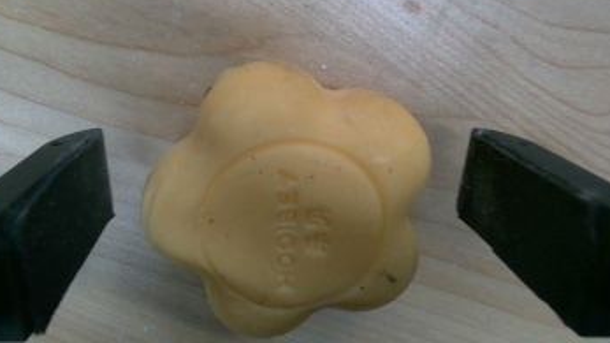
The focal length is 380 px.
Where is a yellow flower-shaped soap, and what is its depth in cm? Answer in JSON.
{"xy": [283, 190], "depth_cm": 7.5}
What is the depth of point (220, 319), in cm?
8.7
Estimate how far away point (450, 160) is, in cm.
11.0
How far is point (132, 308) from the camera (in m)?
0.121
